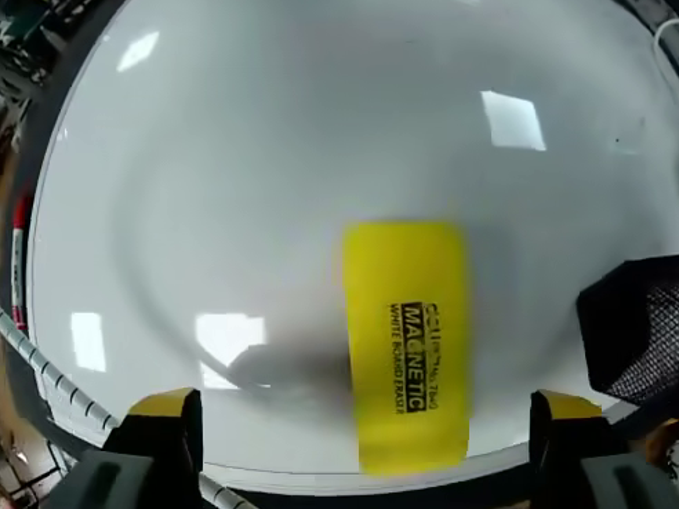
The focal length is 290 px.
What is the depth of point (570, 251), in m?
0.14
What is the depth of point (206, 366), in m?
0.13
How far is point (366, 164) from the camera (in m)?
0.14
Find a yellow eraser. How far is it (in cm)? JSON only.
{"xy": [406, 284], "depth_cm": 11.1}
